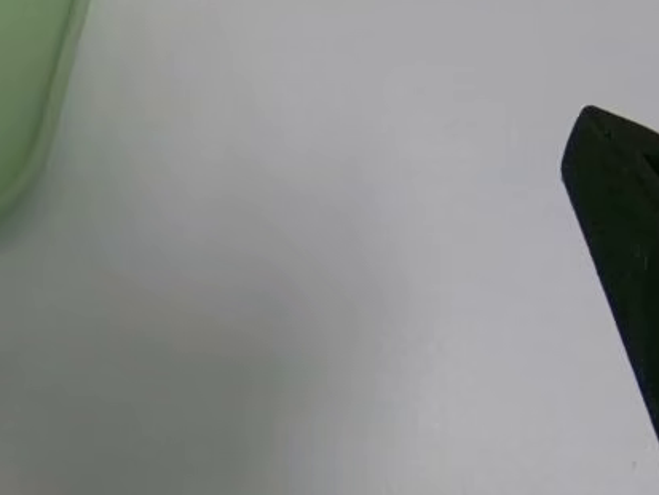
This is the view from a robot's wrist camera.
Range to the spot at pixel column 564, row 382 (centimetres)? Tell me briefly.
Roughly 27.0 centimetres.
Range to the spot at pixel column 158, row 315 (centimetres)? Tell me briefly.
Roughly 26.5 centimetres.
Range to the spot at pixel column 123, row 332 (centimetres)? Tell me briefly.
Roughly 26.3 centimetres.
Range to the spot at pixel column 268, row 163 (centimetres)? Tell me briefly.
Roughly 27.9 centimetres.
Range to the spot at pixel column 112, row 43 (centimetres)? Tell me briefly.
Roughly 28.5 centimetres.
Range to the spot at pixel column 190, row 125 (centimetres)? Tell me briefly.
Roughly 28.0 centimetres.
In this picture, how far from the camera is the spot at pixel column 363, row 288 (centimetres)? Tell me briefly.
Around 27.2 centimetres.
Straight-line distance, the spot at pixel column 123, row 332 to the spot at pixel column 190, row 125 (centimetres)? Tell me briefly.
The distance is about 6.0 centimetres.
